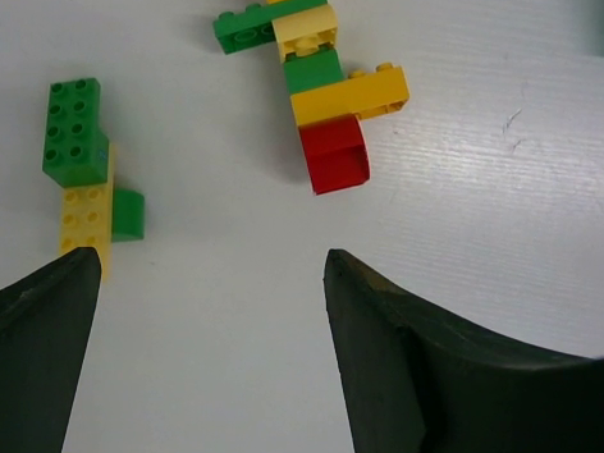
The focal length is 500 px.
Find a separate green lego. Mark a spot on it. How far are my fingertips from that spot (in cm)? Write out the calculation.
Where the fingertips would meet: at (208, 257), depth ≈ 14.9 cm
Separate green lego: at (76, 150), depth ≈ 30.5 cm
Forward = object depth - fingertip depth = 30.5 - 14.9 = 15.6 cm
Right of the fingertips ≈ -8.7 cm
Down from the fingertips ≈ -4.8 cm
Distance = sqrt(forward^2 + right^2 + down^2) = sqrt(15.6^2 + (-8.7)^2 + (-4.8)^2) = 18.5 cm
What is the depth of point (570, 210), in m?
0.319
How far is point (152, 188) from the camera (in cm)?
34.8
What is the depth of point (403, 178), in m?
0.328
